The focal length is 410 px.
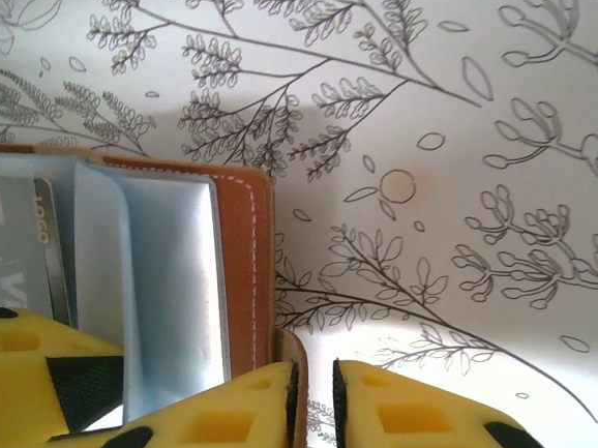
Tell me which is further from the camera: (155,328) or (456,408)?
(155,328)

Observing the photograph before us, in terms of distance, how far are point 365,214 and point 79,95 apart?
0.327 feet

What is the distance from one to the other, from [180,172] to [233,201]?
0.62 inches

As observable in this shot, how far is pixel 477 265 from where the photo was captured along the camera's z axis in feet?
0.332

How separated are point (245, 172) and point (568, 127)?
0.242 feet

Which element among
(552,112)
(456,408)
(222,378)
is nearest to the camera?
(456,408)

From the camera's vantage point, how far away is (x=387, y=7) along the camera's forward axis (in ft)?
0.313

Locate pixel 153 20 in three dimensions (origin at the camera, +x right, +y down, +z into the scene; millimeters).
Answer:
(-42, -59, 117)

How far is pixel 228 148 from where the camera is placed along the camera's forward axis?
118 millimetres

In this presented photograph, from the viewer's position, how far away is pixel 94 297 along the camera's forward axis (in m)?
0.124

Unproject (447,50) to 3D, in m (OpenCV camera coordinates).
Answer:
(0.035, -0.041, 0.093)

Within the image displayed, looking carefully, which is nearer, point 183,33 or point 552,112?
point 552,112

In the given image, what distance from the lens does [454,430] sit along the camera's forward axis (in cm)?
6.1

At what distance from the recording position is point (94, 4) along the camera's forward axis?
122 millimetres

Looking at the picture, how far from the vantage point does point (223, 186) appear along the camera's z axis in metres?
0.095

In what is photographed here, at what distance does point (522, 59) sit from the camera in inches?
3.48

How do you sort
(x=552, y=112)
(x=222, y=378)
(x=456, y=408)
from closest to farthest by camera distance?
1. (x=456, y=408)
2. (x=552, y=112)
3. (x=222, y=378)

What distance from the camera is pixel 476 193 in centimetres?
9.8

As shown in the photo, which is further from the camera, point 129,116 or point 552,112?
point 129,116

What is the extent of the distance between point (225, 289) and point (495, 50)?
3.34 inches

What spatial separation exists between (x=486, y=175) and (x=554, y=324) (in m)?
0.041

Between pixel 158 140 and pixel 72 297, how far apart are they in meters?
0.061

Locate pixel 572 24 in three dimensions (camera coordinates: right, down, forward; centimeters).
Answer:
(5.9, -4.3, 8.4)
